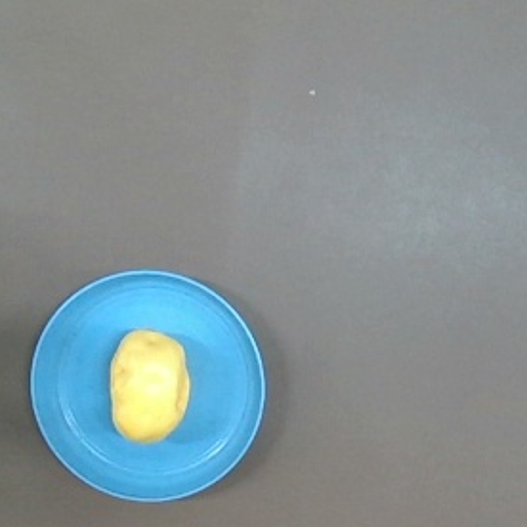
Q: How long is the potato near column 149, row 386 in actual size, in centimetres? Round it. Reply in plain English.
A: Along its longest axis, the potato near column 149, row 386 measures 9 centimetres.
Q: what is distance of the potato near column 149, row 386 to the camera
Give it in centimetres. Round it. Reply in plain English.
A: The distance between the lens and the potato near column 149, row 386 is 59 centimetres.
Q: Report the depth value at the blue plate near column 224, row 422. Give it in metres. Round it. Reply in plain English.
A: The z-distance from the camera to the blue plate near column 224, row 422 is 0.64 metres.
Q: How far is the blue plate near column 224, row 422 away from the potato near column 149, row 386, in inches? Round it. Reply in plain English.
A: distance from the blue plate near column 224, row 422 to the potato near column 149, row 386 is roughly 3 inches
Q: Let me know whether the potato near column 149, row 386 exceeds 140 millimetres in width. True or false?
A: false
